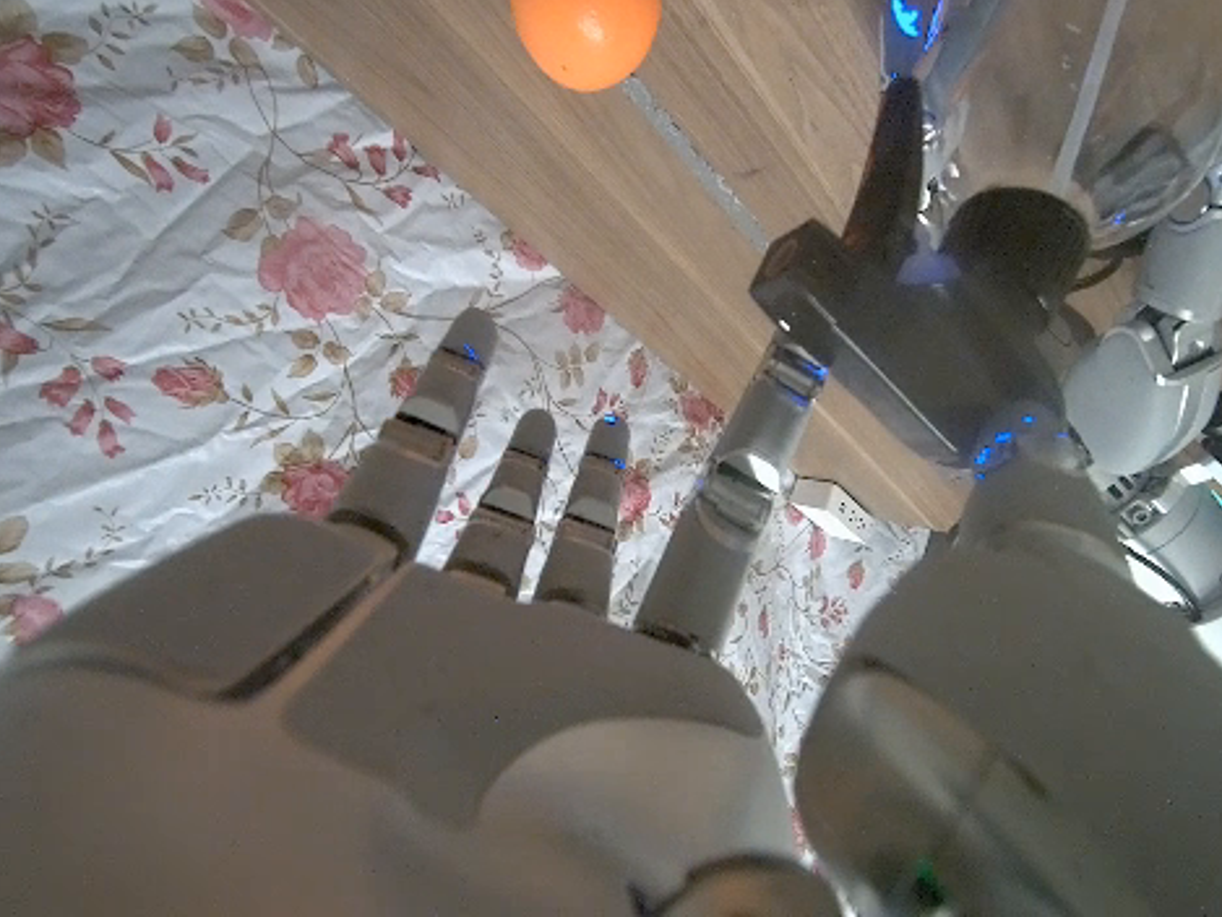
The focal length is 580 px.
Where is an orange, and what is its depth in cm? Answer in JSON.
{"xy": [587, 19], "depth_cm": 26.5}
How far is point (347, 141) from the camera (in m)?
0.501
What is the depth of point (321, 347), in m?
0.504
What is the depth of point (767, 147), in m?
0.371
